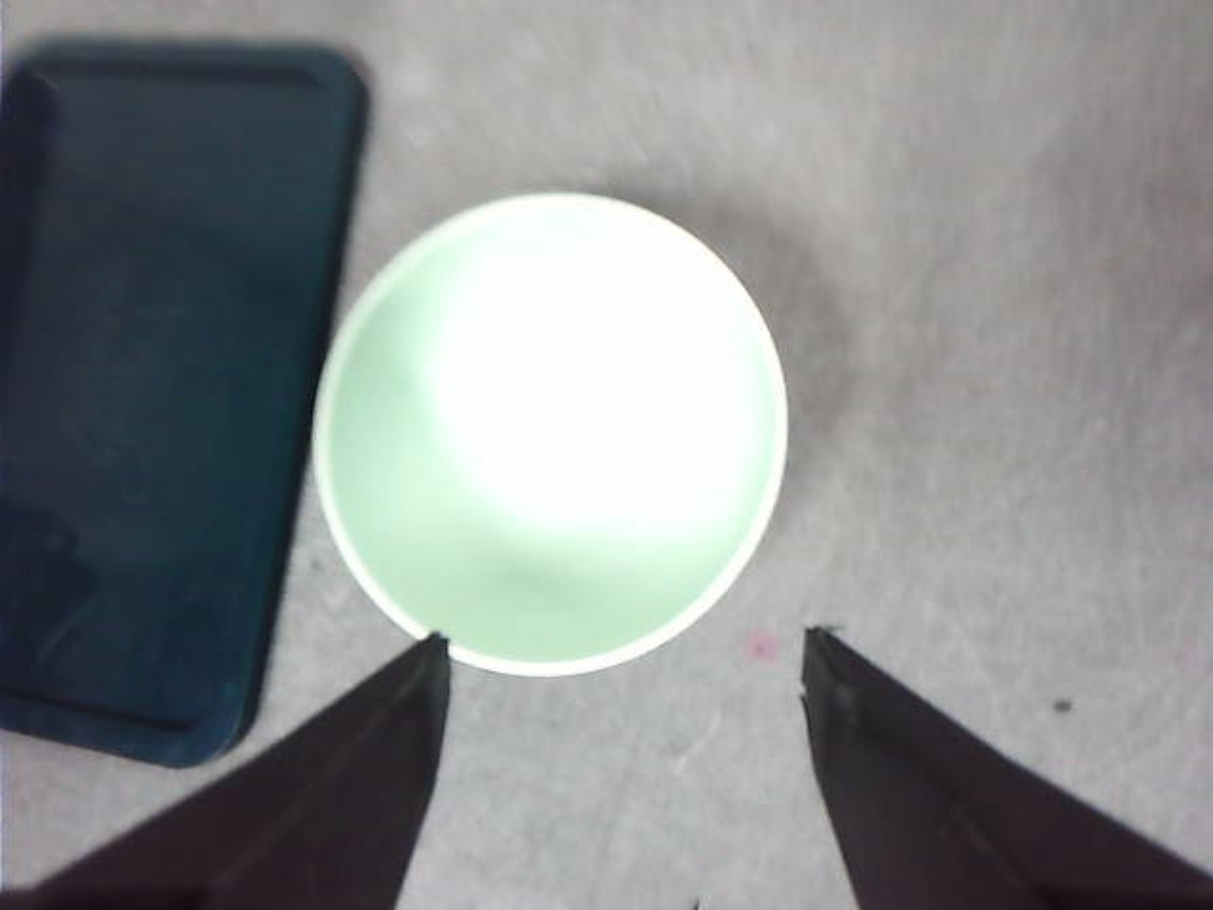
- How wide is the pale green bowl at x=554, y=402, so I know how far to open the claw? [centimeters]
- 14 centimeters
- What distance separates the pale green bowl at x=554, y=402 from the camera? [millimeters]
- 298 millimeters
